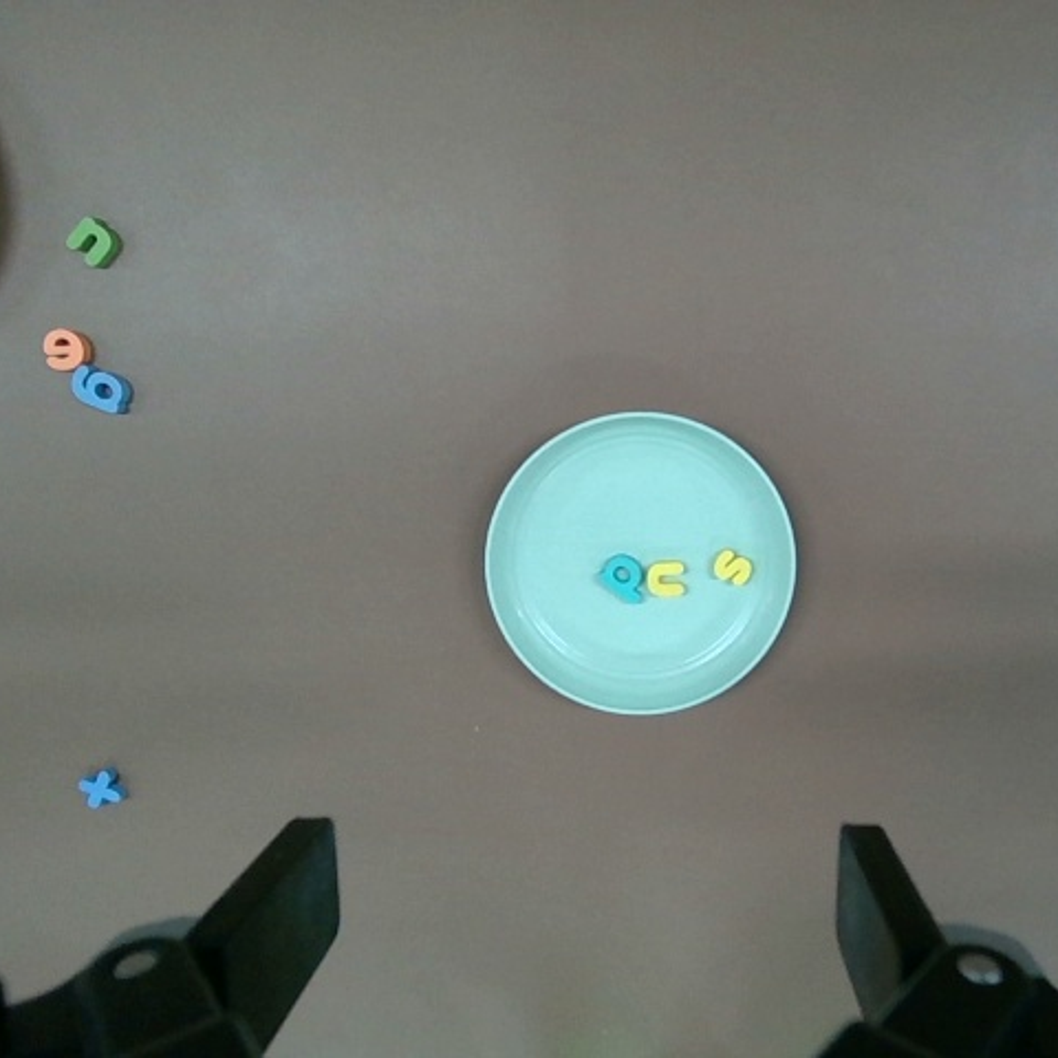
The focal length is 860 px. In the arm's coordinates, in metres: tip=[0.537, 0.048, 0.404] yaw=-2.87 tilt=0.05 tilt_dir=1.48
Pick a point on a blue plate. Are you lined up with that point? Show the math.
Blue plate: pixel (633, 497)
Going straight down, the gripper lands at: (639, 524)
Offset right in the picture ~ -0.003 m
Offset up in the picture ~ 0.019 m
Picture right, in the arm's axes = (cos(yaw), sin(yaw)) = (cos(-2.87), sin(-2.87)) = (-0.963, -0.268)
Picture up, in the arm's axes = (-sin(yaw), cos(yaw)) = (0.268, -0.963)
Move = offset right * picture right + offset up * picture up = -0.003 * (-0.963, -0.268) + 0.019 * (0.268, -0.963) = (0.008, -0.017) m
Goal = tip + move = (0.537, 0.048) + (0.008, -0.017) = (0.545, 0.031) m
Distance to move = sqrt(0.008**2 + (-0.017)**2) = 0.019 m
Lined up (within 0.02 m)? 0.019 < 0.02, so yes
